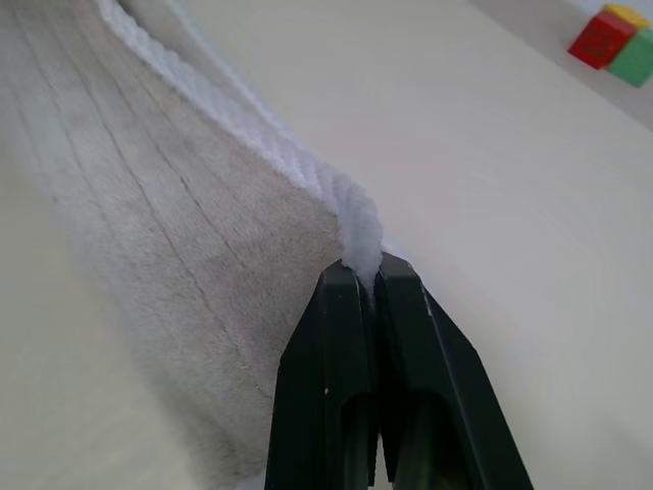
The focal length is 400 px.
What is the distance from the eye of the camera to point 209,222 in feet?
0.36

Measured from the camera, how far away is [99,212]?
114 mm

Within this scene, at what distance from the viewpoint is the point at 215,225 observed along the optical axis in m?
0.11

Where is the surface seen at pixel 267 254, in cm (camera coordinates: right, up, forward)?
(-1.4, -0.3, 10.3)

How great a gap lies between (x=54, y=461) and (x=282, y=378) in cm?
11.3

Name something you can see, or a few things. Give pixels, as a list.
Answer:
- white cord (351,219)

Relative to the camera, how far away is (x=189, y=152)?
4.77 inches

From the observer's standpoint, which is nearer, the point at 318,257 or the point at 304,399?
the point at 304,399

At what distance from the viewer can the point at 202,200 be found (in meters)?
0.11

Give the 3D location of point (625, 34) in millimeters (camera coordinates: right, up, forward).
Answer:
(295, 205, 392)

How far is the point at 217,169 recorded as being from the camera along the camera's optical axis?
11.7cm

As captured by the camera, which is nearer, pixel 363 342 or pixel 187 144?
pixel 363 342

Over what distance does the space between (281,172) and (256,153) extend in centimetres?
1.1

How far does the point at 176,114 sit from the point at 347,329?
0.323ft

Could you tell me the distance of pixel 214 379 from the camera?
98 millimetres

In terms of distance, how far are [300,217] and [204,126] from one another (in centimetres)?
4.8

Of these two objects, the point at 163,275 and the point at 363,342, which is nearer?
the point at 363,342

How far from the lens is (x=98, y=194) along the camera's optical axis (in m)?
0.12
